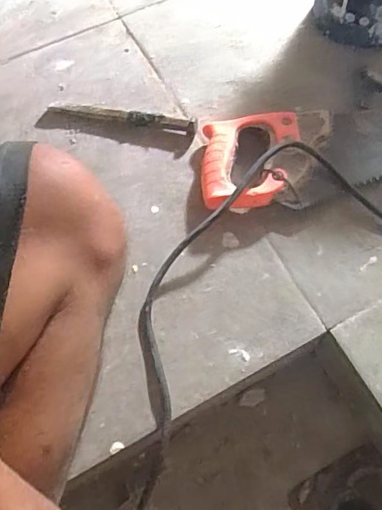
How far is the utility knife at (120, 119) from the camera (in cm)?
59.3
